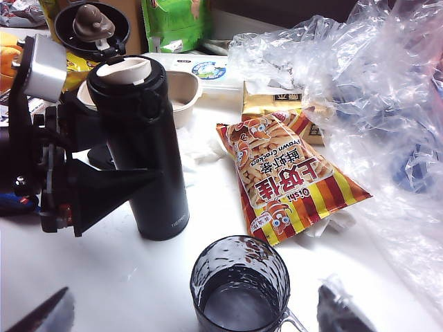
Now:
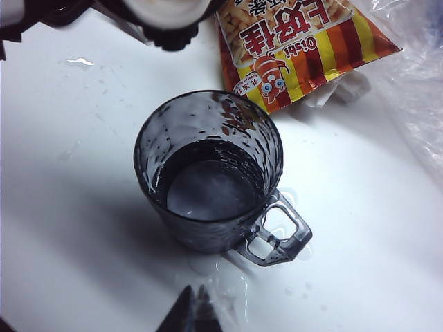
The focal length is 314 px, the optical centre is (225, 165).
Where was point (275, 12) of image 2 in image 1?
[278, 171]
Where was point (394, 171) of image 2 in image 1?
[382, 289]
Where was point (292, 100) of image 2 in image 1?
[296, 232]
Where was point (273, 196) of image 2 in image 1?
[285, 312]
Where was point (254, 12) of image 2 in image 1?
[264, 171]
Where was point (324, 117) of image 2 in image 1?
[322, 244]
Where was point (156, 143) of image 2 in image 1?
[200, 272]
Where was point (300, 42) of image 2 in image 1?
[298, 191]
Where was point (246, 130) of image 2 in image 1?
[263, 260]
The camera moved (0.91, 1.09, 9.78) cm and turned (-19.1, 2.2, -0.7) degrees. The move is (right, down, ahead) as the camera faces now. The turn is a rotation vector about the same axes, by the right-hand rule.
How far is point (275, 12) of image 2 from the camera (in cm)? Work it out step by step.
In image 1: (278, 171)
Lens distortion: small
Corrected for the turn = (278, 171) rotated by (19.1, -2.2, 0.7) degrees = (269, 64)
Parallax in y = 64 − 12 = 52 px
Pixels from centre = 64 − 165 = -101 px
Depth = (focal length × move down − pixels from centre × move ahead) ÷ parallax = (314 × 1.09 − (-101) × 9.78) ÷ 52 = (342.26 − (-987.78)) ÷ 52 = 1330.04 ÷ 52 = 25.6 cm
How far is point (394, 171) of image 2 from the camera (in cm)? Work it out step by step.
In image 1: (382, 289)
Lens distortion: small
Corrected for the turn = (382, 289) rotated by (19.1, -2.2, 0.7) degrees = (356, 179)
Parallax in x = 356 − 394 = -38 px
Pixels from centre = 356 − 225 = 131 px
Depth = (focal length × move right − pixels from centre × move ahead) ÷ parallax = (314 × 0.91 − 131 × 9.78) ÷ (-38) = (285.74 − 1281.18) ÷ (-38) = -995.44 ÷ (-38) = 26.2 cm
